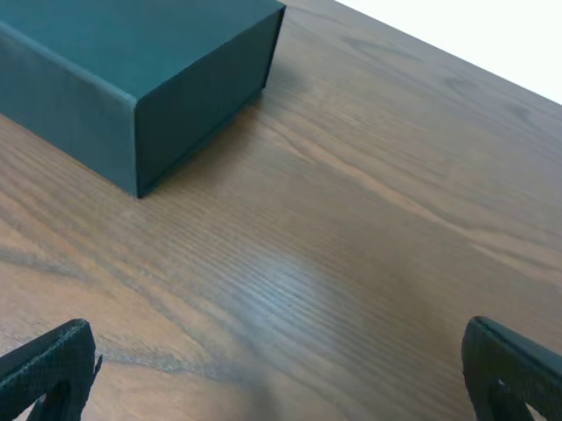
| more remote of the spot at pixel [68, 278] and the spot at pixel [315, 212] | the spot at pixel [315, 212] |
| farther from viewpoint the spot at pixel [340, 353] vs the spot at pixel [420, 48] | the spot at pixel [420, 48] |
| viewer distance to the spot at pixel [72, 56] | 20 cm |
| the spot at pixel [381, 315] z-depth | 25 cm |
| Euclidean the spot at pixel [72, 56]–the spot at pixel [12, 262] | 12 cm |
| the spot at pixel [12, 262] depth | 21 cm |
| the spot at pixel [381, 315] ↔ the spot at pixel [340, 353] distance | 4 cm |
